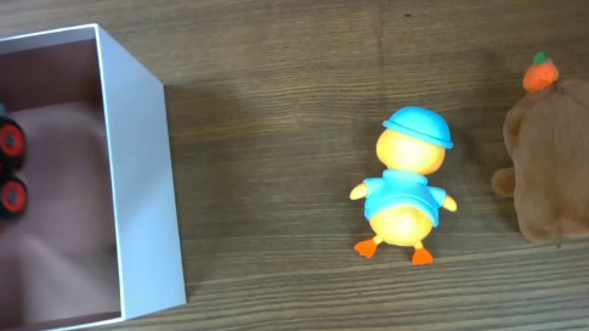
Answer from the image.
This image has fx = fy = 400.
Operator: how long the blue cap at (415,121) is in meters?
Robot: 0.043 m
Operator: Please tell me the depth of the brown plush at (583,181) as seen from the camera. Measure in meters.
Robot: 0.244 m
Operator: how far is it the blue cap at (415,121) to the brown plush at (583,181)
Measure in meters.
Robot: 0.114 m
